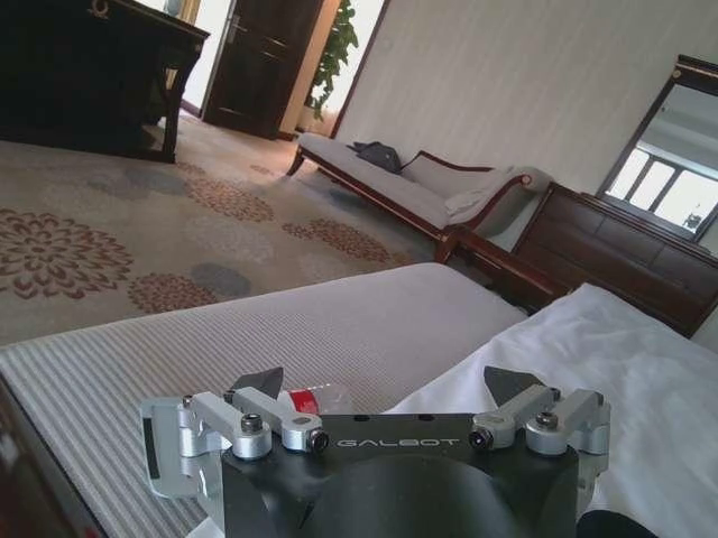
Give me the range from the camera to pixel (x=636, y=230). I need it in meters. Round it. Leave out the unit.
2.7

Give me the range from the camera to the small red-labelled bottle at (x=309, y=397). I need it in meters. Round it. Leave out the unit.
0.6

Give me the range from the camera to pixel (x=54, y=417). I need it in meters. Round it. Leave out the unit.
0.5

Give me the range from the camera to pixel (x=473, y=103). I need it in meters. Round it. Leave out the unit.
3.6

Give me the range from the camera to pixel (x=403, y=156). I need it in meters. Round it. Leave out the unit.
3.9

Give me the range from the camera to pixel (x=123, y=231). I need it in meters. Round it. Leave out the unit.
1.8

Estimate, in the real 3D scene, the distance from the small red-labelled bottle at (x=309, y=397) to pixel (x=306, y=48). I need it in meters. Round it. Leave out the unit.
4.6

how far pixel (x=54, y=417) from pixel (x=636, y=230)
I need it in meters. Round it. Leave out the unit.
3.0

